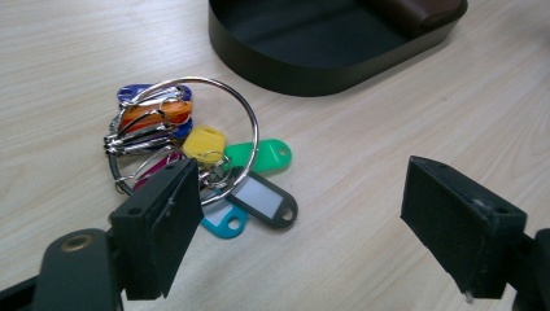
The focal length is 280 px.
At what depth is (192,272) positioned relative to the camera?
0.141 metres

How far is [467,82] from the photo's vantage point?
0.270 meters

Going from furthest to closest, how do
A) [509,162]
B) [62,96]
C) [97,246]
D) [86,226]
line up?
[509,162] > [62,96] > [86,226] > [97,246]

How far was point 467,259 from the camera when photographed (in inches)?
2.73

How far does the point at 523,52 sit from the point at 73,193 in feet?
1.479

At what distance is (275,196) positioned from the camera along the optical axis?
16.1 centimetres

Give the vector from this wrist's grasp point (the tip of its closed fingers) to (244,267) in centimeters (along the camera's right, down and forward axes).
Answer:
(-2.6, 5.1, 3.3)

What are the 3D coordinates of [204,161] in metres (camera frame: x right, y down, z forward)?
(-0.038, 0.003, 0.151)

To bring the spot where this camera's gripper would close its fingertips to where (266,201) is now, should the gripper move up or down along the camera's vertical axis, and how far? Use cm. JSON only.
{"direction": "down", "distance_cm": 1.8}

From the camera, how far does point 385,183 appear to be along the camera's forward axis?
0.190 m

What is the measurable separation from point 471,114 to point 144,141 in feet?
0.861

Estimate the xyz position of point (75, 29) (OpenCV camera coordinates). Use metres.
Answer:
(-0.155, -0.099, 0.217)

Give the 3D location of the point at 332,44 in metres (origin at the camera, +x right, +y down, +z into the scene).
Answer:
(0.054, -0.104, 0.263)

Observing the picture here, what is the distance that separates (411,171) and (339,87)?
142 millimetres

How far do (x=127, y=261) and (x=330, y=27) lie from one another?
273 millimetres

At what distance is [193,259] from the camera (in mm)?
145

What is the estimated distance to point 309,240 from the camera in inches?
6.32

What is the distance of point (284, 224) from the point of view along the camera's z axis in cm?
15.7

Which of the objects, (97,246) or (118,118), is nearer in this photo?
(97,246)

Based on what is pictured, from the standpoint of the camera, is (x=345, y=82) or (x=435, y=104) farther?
(x=435, y=104)

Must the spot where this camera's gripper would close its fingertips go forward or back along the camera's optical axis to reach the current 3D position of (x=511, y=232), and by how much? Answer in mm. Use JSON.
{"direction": "back", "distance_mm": 51}

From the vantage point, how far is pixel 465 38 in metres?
0.315

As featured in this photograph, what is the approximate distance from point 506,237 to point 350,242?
0.106 metres

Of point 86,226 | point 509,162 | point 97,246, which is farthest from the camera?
point 509,162

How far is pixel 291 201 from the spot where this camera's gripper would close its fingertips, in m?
0.053

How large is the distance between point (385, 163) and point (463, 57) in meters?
0.186

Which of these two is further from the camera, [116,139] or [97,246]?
[116,139]
